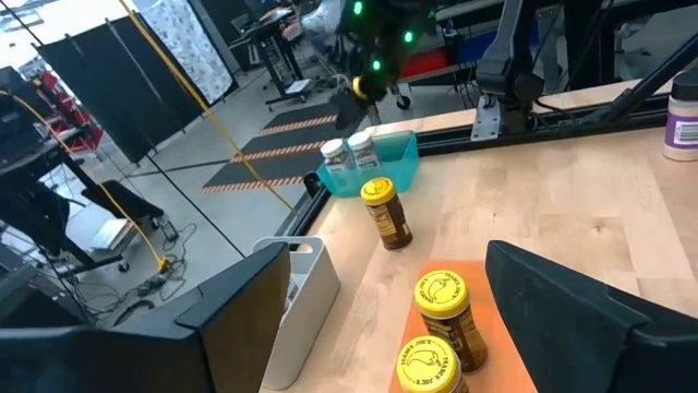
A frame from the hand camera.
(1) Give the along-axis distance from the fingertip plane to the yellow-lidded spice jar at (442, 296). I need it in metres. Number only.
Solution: 0.173
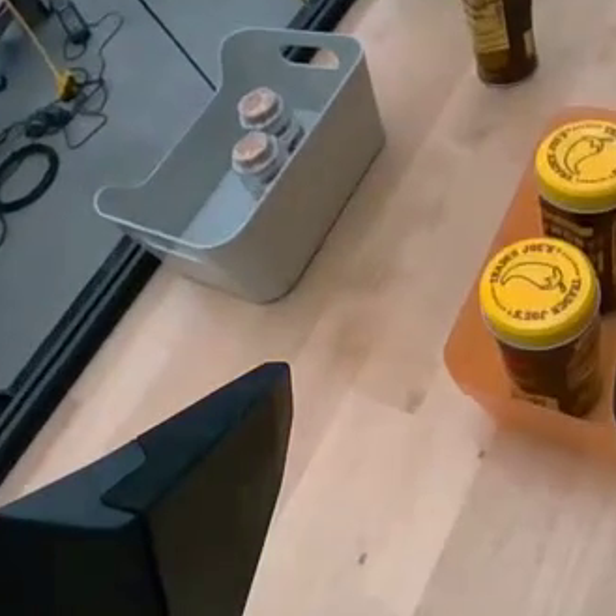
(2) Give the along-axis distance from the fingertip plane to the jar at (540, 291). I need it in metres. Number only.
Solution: 0.139
